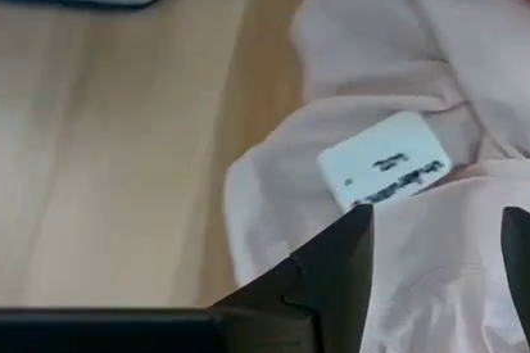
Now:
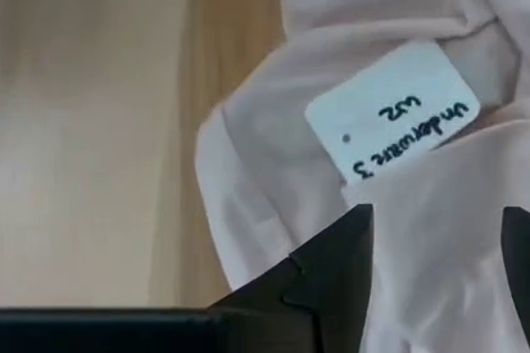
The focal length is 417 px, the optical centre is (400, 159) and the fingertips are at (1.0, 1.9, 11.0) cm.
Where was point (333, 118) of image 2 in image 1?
[339, 166]
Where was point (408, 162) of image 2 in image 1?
[394, 203]
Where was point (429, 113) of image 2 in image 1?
[412, 167]
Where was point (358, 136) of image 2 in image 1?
[357, 181]
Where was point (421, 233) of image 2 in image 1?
[401, 259]
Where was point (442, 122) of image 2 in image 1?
[421, 175]
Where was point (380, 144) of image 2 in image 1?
[373, 188]
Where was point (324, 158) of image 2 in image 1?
[328, 198]
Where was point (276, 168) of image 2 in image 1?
[290, 202]
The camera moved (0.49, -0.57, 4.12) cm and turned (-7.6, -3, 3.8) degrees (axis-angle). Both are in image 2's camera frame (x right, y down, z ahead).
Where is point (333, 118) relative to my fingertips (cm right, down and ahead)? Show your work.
Match in image 1: (339, 166)
Lens distortion: small
Without the rotation = (339, 166) rotated by (7.6, 3, -3.8) degrees = (360, 114)
Disparity in x = 360 − 333 = 27 px
Pixels from centre = 360 − 400 = -40 px
Depth = (focal length × move right − pixels from centre × move ahead) ÷ disparity = (417 × 0.49 − (-40) × 4.12) ÷ 27 = (204.33 − (-164.8)) ÷ 27 = 369.13 ÷ 27 = 13.7 cm
Right of the camera = (x − centre x) × depth ÷ focal length = (333 − 400) × 13.7 ÷ 417 = -2.2 cm
Down from the camera = (y − centre y) × depth ÷ focal length = (118 − 159) × 13.7 ÷ 417 = -1.3 cm
Offset = (right, down, depth) − fingertips = (-2.2, -1.3, 13.7) − (1.0, 1.9, 11.0) = (-3.2, -3.2, 2.7) cm
Would the fingertips close on that exact spot? no
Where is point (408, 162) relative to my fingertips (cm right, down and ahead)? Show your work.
Match in image 1: (394, 203)
Lens distortion: small
Without the rotation = (394, 203) rotated by (7.6, 3, -3.8) degrees = (417, 147)
Disparity in y = 147 − 162 = -15 px
Pixels from centre = 147 − 159 = -12 px
Depth = (focal length × move down − pixels from centre × move ahead) ÷ disparity = (417 × (-0.57) − (-12) × 4.12) ÷ (-15) = (-237.69 − (-49.44)) ÷ (-15) = -188.25 ÷ (-15) = 12.6 cm
Right of the camera = (x − centre x) × depth ÷ focal length = (408 − 400) × 12.6 ÷ 417 = 0.2 cm
Down from the camera = (y − centre y) × depth ÷ focal length = (162 − 159) × 12.6 ÷ 417 = 0.1 cm
Offset = (right, down, depth) − fingertips = (0.2, 0.1, 12.6) − (1.0, 1.9, 11.0) = (-0.8, -1.8, 1.6) cm
Would the fingertips close on that exact spot? no
